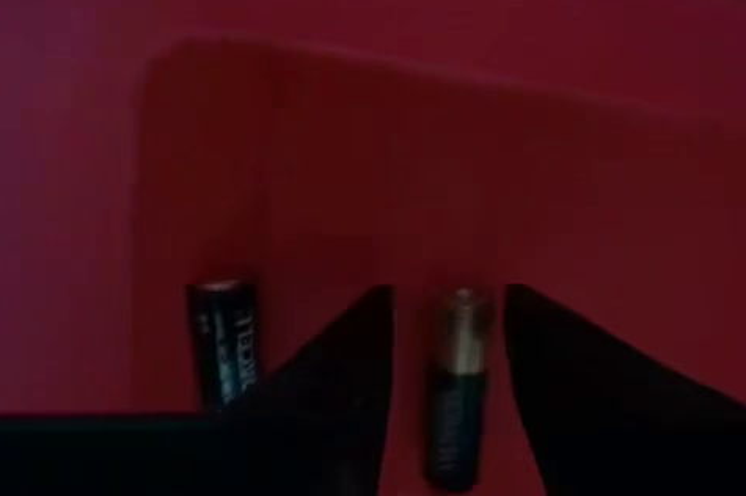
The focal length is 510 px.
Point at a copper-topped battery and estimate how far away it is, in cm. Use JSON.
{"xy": [454, 380], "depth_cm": 11.8}
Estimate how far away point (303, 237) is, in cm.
11.4
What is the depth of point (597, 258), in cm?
12.6
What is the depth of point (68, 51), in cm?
10.0
